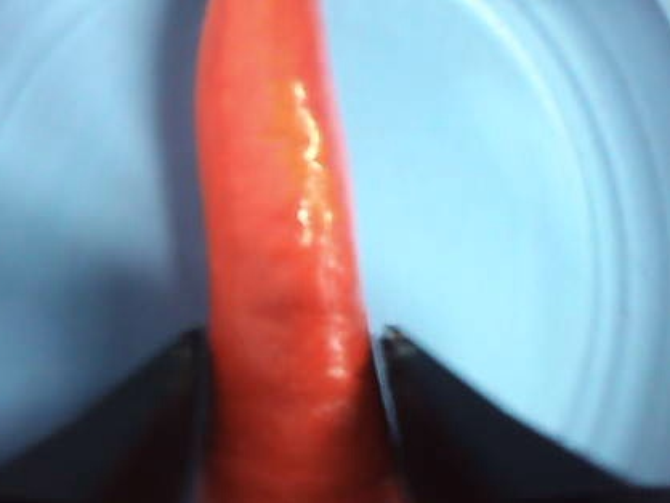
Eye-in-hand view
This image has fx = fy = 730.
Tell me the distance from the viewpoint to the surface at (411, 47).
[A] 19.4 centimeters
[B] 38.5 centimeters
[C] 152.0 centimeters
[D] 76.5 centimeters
[A] 19.4 centimeters
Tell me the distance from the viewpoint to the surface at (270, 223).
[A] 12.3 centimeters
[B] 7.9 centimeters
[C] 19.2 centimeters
[A] 12.3 centimeters
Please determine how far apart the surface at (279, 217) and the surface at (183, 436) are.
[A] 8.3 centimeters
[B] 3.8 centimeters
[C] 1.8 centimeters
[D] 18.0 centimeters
[B] 3.8 centimeters
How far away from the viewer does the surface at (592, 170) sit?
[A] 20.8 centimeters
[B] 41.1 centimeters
[A] 20.8 centimeters
